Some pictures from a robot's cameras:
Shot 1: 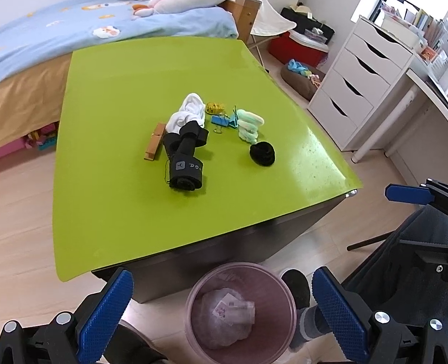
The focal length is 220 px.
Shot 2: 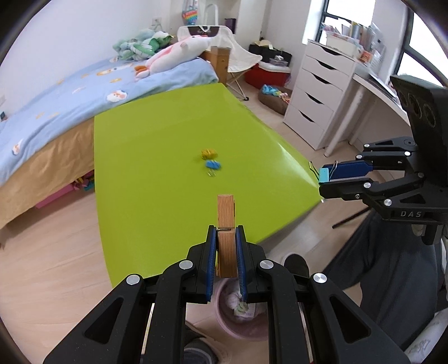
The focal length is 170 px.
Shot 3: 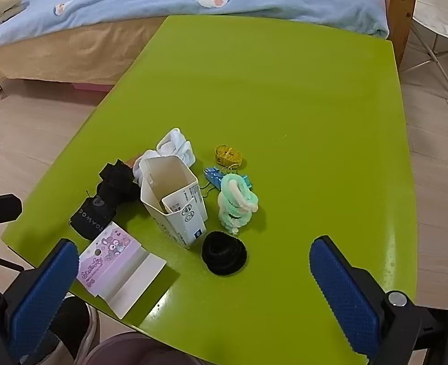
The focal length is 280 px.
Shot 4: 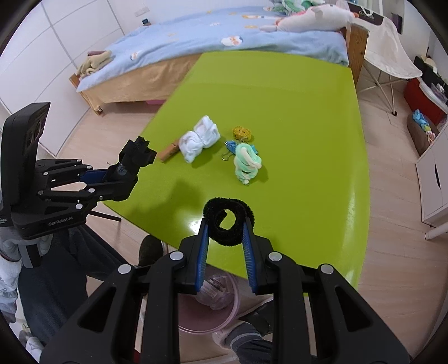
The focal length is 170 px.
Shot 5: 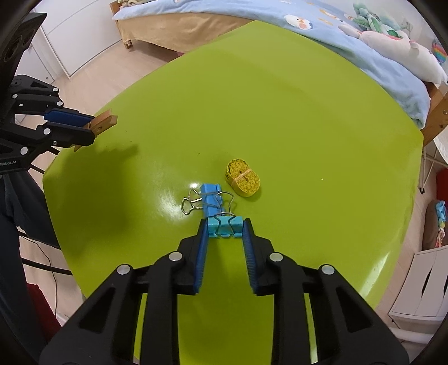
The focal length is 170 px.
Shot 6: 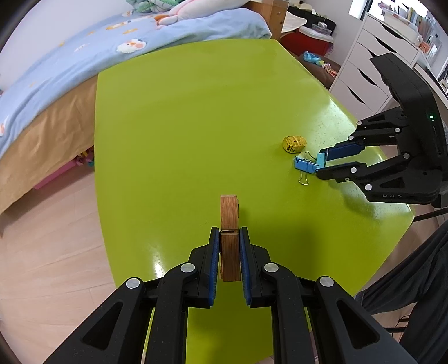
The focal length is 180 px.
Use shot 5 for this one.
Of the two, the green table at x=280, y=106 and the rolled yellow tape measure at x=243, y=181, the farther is the green table.
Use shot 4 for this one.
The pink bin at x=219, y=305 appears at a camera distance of 446 mm.
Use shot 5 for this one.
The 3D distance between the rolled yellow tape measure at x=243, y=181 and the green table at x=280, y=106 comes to 108 mm.
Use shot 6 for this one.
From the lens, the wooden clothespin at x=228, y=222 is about 119 mm away.
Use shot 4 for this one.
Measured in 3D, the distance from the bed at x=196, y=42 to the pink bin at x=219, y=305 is 949 mm.
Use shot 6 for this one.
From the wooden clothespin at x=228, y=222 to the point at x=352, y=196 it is 175 mm.
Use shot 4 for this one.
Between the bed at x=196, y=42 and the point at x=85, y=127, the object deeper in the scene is the point at x=85, y=127.
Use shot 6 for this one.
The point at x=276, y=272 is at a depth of 72 mm.
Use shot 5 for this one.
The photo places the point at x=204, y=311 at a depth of 106 mm.
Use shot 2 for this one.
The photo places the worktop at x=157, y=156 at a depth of 339 mm.
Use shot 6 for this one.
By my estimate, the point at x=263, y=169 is 194 mm from the camera.
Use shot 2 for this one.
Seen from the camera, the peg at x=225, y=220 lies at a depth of 120 mm.
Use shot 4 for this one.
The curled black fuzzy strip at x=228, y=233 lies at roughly 126 mm from the camera.
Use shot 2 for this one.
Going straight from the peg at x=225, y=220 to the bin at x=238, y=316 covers 505 mm.
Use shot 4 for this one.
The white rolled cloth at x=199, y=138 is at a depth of 249 mm.
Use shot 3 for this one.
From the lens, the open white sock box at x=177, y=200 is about 210 mm away.
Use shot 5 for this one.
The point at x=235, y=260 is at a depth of 121 mm.
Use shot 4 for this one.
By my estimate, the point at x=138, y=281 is 64 mm from the camera.
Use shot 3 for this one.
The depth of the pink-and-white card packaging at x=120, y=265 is 221 mm.
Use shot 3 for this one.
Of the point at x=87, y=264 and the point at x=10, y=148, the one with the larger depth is the point at x=10, y=148.
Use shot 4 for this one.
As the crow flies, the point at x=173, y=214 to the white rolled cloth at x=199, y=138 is 117 mm.
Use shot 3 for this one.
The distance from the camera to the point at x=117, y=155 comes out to 324 mm.
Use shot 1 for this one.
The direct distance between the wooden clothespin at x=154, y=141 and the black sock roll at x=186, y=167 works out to 72 mm.
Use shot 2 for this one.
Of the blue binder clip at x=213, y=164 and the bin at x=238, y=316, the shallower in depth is the blue binder clip.
